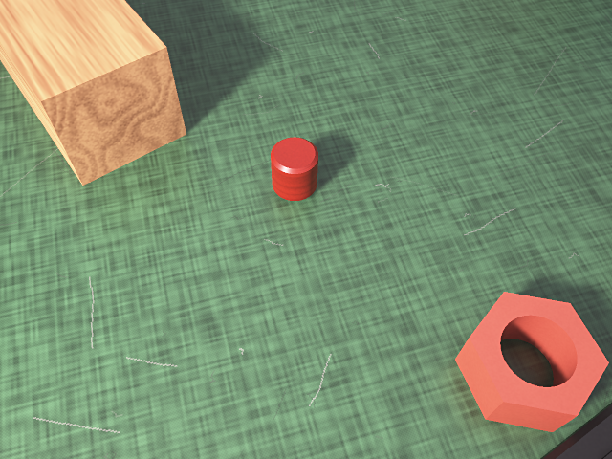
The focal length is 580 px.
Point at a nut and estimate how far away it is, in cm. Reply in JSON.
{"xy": [553, 341], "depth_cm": 20.0}
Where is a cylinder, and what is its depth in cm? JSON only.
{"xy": [295, 168], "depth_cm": 22.6}
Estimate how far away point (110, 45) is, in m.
0.222
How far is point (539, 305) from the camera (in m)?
0.196
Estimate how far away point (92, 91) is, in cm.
21.5
